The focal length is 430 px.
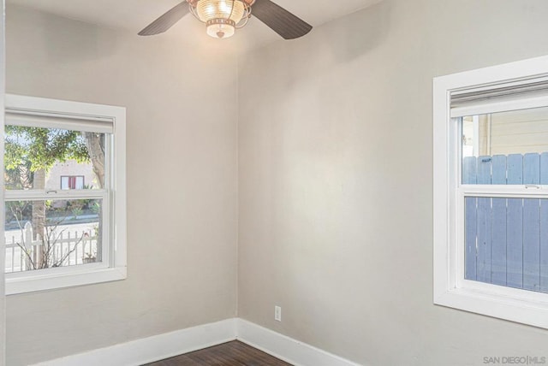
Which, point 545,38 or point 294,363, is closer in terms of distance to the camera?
point 545,38

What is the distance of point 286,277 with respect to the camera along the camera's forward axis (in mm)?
3549

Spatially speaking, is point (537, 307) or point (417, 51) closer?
point (537, 307)

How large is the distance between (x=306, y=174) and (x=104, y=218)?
5.41 ft

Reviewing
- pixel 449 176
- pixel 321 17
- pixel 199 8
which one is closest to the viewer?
pixel 199 8

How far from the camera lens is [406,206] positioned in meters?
2.72

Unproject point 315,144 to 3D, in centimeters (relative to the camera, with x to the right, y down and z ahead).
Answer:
(32, -30, 332)

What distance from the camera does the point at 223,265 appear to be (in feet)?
13.0

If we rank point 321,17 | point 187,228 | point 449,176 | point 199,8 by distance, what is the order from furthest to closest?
point 187,228
point 321,17
point 449,176
point 199,8

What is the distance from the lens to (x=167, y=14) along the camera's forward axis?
2279 mm

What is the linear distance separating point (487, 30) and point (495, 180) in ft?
2.72

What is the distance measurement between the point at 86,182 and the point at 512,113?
2959 mm

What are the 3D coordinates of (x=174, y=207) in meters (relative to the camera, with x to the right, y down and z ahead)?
(-0.86, 0.21, 3.65)

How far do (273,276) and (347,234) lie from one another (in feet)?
3.00

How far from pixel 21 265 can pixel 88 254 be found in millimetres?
461

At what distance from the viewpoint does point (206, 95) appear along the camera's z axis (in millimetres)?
3848

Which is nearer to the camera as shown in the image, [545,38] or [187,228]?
[545,38]

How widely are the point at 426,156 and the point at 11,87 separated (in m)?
2.77

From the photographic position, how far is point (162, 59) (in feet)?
11.7

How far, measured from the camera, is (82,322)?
318 centimetres

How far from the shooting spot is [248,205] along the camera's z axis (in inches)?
155

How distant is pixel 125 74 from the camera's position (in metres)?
3.38

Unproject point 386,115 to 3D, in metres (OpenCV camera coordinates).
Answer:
(0.75, -0.45, 2.82)
